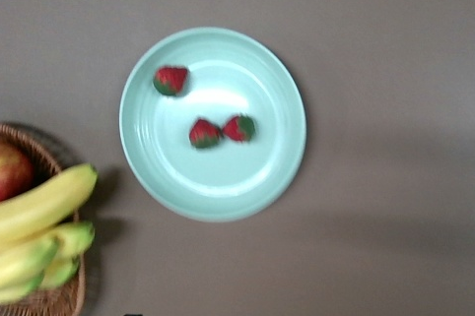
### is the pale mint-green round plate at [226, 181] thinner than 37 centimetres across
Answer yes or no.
yes

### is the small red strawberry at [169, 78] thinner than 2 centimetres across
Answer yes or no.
no

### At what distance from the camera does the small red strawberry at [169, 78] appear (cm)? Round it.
39 centimetres

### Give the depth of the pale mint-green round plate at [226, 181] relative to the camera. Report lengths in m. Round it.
0.43 metres

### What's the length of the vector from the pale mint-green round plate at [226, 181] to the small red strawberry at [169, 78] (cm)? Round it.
12 centimetres

